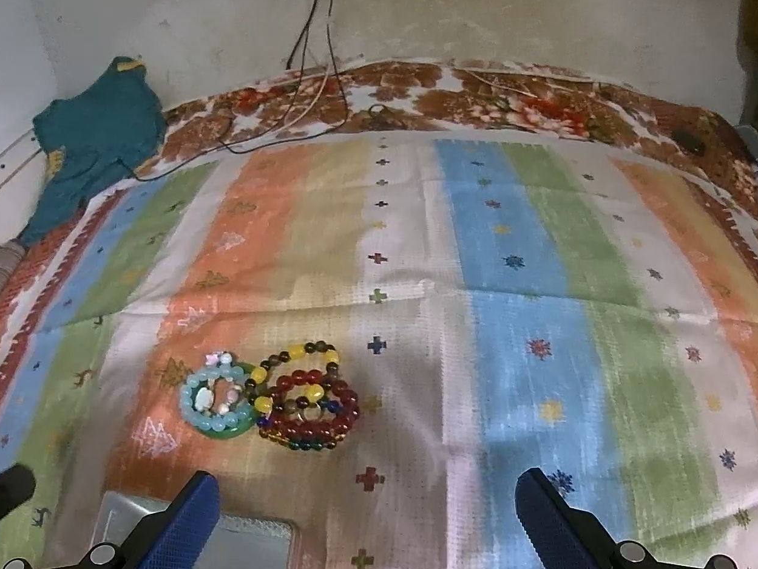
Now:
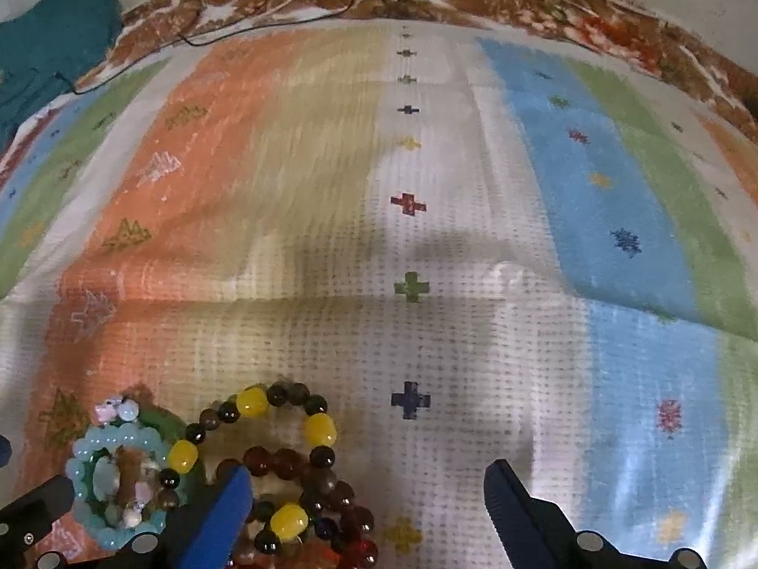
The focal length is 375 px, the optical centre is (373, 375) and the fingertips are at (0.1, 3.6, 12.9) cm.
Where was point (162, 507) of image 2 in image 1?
[245, 396]
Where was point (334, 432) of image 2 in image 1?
[338, 358]
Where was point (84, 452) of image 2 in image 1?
[193, 381]
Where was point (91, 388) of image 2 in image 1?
[197, 354]
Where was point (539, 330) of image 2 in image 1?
[444, 308]
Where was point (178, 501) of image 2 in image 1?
[255, 395]
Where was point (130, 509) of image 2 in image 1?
[223, 404]
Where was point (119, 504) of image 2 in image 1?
[214, 407]
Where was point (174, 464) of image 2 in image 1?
[254, 377]
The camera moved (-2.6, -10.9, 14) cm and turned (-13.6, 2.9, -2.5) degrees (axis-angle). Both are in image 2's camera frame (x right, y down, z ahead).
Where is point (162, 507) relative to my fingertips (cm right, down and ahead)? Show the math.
Same point in image 1: (245, 396)
Lens distortion: too large to triangulate
Estimated depth ≈ 13.0 cm
Right of the camera ≈ -8.7 cm
Down from the camera ≈ 5.5 cm
Offset = (right, down, depth) - fingertips = (-8.7, 5.5, 13.0) - (0.1, 3.6, 12.9) = (-8.8, 1.9, 0.1) cm
Would closing now pinch that exact spot? no
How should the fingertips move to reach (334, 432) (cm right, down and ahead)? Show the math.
Same point in image 1: (338, 358)
Lens distortion: small
Corrected for the turn = (338, 358) rotated by (13.6, -2.9, 2.5) degrees = (320, 264)
Shift in y = 264 - 432 = -168 px
Pixels from centre = 264 - 375 = -111 px
Depth = (focal length · move down - pixels from centre · move ahead) / shift = (375 · (-10.9) - (-111) · 14) / (-168) = (-4087.5 - (-1554)) / (-168) = -2533.5 / (-168) = 15.1 cm
Right of the camera = (x - centre x) · depth / focal length = (334 - 373) · 15.1 / 375 = -1.6 cm
Down from the camera = (y - centre y) · depth / focal length = (432 - 375) · 15.1 / 375 = 2.3 cm
Offset = (right, down, depth) - fingertips = (-1.6, 2.3, 15.1) - (0.1, 3.6, 12.9) = (-1.7, -1.3, 2.2) cm
Would closing now pinch that exact spot? no
